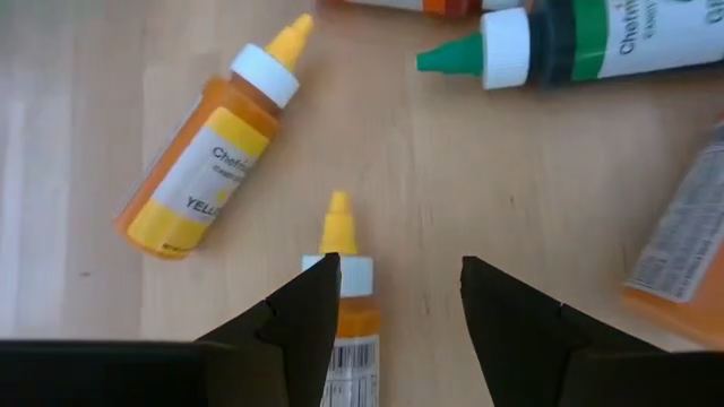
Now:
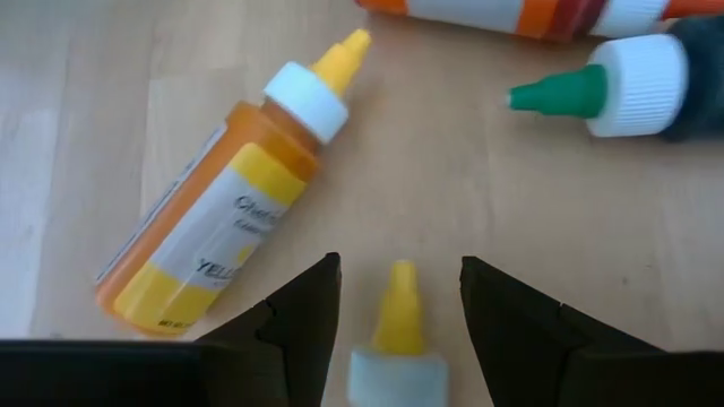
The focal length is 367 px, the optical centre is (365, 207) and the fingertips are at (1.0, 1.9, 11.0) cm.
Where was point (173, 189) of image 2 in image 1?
[166, 144]
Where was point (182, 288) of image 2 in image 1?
[177, 221]
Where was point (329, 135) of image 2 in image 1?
[284, 100]
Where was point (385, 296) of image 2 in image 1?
[327, 217]
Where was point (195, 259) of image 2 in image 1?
[185, 196]
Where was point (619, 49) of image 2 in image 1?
[487, 20]
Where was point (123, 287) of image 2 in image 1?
[134, 219]
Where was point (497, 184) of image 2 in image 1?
[417, 133]
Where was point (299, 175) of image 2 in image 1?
[262, 132]
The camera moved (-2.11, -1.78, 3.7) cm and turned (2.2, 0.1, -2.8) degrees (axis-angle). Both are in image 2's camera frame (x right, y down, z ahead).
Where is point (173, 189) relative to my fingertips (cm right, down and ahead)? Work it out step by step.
In image 1: (166, 144)
Lens distortion: small
With the camera's turn undone = (166, 144) rotated by (-2.2, -0.1, 2.8) degrees = (169, 149)
Disparity in y = 149 - 189 = -40 px
Pixels from centre = 149 - 207 = -58 px
Depth = (focal length * move down - pixels from centre * move ahead) / disparity = (367 * (-1.78) - (-58) * 3.7) / (-40) = (-653.26 - (-214.6)) / (-40) = -438.66 / (-40) = 11.0 cm
Right of the camera = (x - centre x) * depth / focal length = (173 - 365) * 11.0 / 367 = -5.8 cm
Down from the camera = (y - centre y) * depth / focal length = (189 - 207) * 11.0 / 367 = -0.5 cm
Offset = (right, down, depth) - fingertips = (-5.8, -0.5, 11.0) - (1.0, 1.9, 11.0) = (-6.8, -2.4, 0.0) cm
Would the fingertips close on that exact spot? no
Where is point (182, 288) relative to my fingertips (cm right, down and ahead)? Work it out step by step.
In image 1: (177, 221)
Lens distortion: small
With the camera's turn undone = (177, 221) rotated by (-2.2, -0.1, 2.8) degrees = (175, 226)
Disparity in y = 226 - 288 = -62 px
Pixels from centre = 226 - 207 = 19 px
Depth = (focal length * move down - pixels from centre * move ahead) / disparity = (367 * (-1.78) - 19 * 3.7) / (-62) = (-653.26 - 70.3) / (-62) = -723.56 / (-62) = 11.7 cm
Right of the camera = (x - centre x) * depth / focal length = (182 - 365) * 11.7 / 367 = -5.8 cm
Down from the camera = (y - centre y) * depth / focal length = (288 - 207) * 11.7 / 367 = 2.6 cm
Offset = (right, down, depth) - fingertips = (-5.8, 2.6, 11.7) - (1.0, 1.9, 11.0) = (-6.8, 0.7, 0.7) cm
Would the fingertips close on that exact spot? no
